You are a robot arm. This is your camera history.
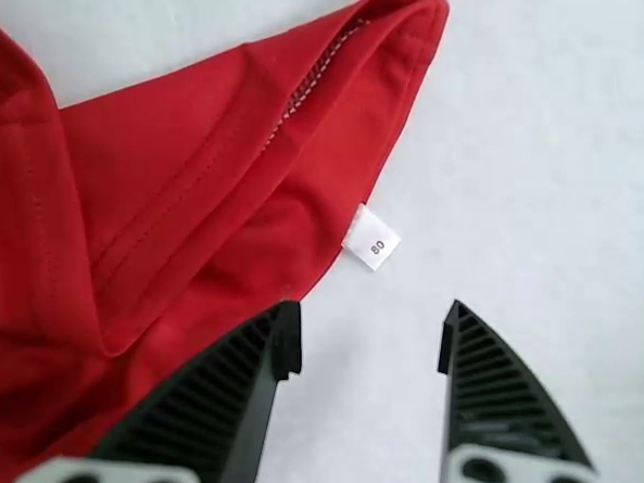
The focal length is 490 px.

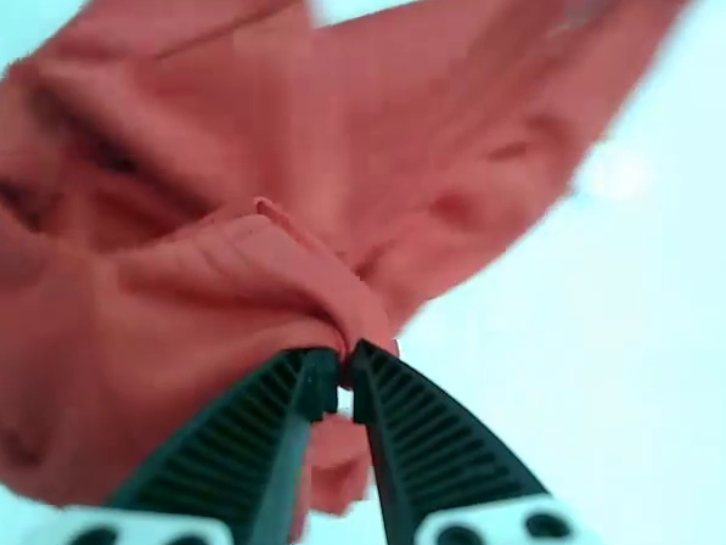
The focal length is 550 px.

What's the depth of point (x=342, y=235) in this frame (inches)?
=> 7 in from the camera.
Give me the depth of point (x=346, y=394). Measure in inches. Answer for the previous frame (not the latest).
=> 7 in from the camera.
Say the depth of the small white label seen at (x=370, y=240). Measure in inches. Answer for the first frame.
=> It's roughly 6 in from the lens.
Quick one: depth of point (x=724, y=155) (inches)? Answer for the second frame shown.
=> Looks like 7 in.
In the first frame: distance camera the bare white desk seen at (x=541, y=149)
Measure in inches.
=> The depth is 6 in.
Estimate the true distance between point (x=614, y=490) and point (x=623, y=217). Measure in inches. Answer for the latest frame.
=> Roughly 4 in in a straight line.
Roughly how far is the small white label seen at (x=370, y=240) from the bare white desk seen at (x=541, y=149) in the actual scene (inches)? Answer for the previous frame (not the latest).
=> About 2 in, straight-line.
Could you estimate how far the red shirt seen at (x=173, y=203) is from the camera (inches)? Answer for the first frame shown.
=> About 6 in.
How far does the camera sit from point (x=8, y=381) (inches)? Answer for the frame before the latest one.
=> Close to 7 in.
